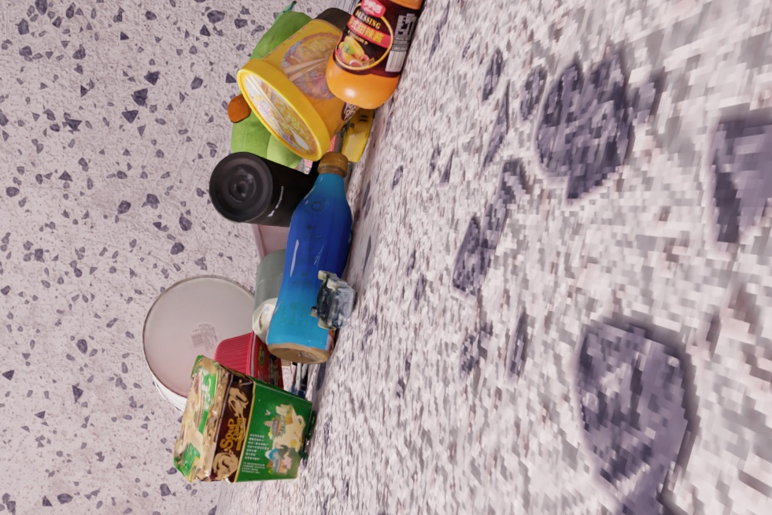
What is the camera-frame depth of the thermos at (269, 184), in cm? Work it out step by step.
Edge pixels: (212, 171), (308, 192)
Physical span parallel to the image plane: about 10.9 cm
Span in pixels = sqrt((308 - 212)^2 + (192 - 171)^2) = 98 px
Focal length: about 720 px
Distance from the camera = focal length * physical span / span in pixels = 720 * 10.9 / 98 = 80.1 cm
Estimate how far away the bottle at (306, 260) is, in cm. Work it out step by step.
Edge pixels: (332, 152), (296, 362)
Physical span parallel to the image plane: about 21.3 cm
Span in pixels = sqrt((332 - 296)^2 + (362 - 152)^2) = 213 px
Distance from the camera = focal length * physical span / span in pixels = 720 * 21.3 / 213 = 72.0 cm
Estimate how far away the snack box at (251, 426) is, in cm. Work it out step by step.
Edge pixels: (181, 421), (313, 421)
Physical span parallel to the image plane: about 13.4 cm
Span in pixels = 313 - 181 = 132 px
Distance from the camera = focal length * physical span / span in pixels = 720 * 13.4 / 132 = 73.1 cm
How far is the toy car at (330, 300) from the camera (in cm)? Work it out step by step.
Edge pixels: (335, 274), (325, 328)
Physical span parallel to the image plane: about 4.8 cm
Span in pixels = sqrt((335 - 325)^2 + (328 - 274)^2) = 55 px
Distance from the camera = focal length * physical span / span in pixels = 720 * 4.8 / 55 = 62.8 cm
